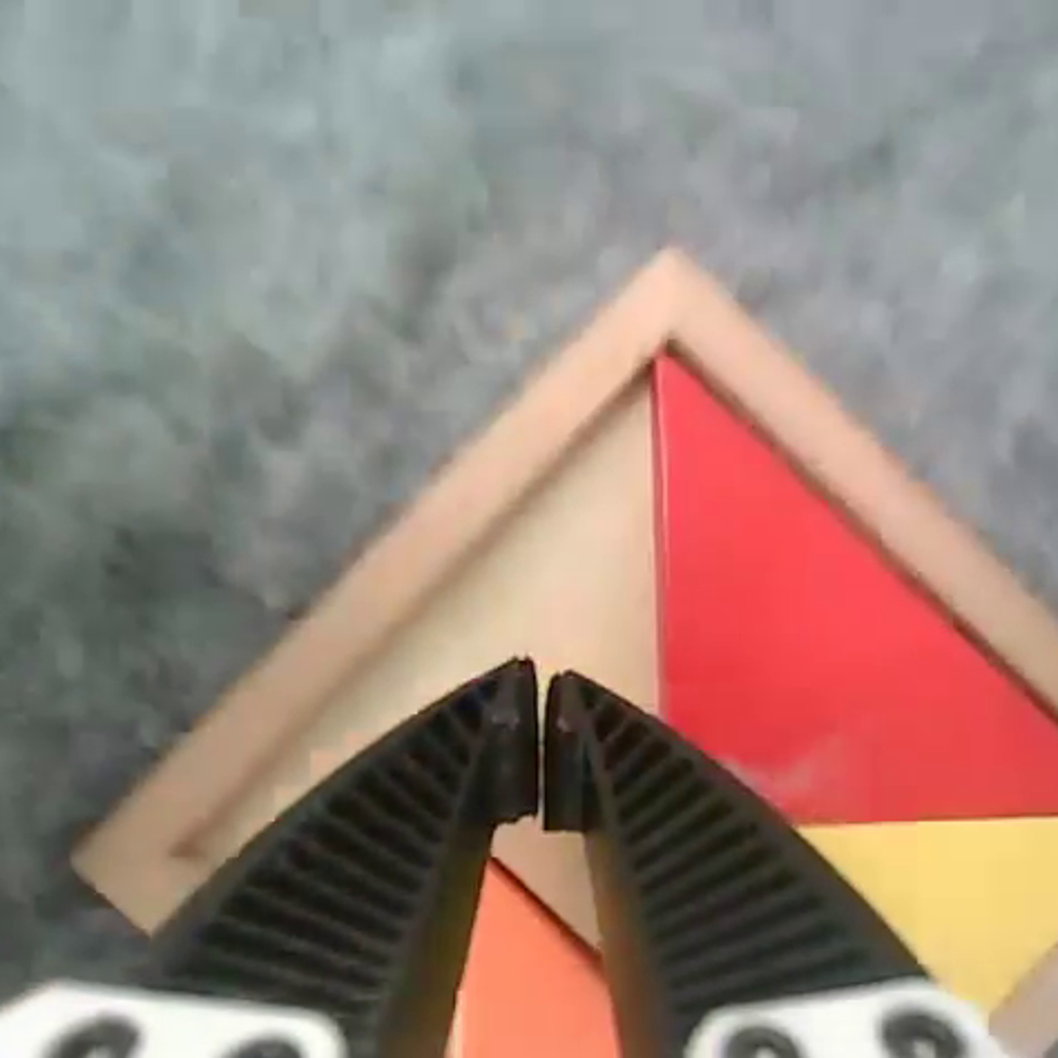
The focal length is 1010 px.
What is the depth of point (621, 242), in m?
0.155
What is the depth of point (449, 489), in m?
0.147
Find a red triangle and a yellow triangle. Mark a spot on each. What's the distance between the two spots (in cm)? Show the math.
Red triangle: pixel (815, 670), depth: about 14.7 cm
Yellow triangle: pixel (980, 893), depth: about 14.8 cm
Gap in the image plane: about 4.0 cm
Depth gap = 14.8 - 14.7 = 0.1 cm
Distance = sqrt(gap in the image plane^2 + depth gap^2) = sqrt(4.0^2 + 0.1^2) = 4.0 cm
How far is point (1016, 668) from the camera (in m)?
0.149
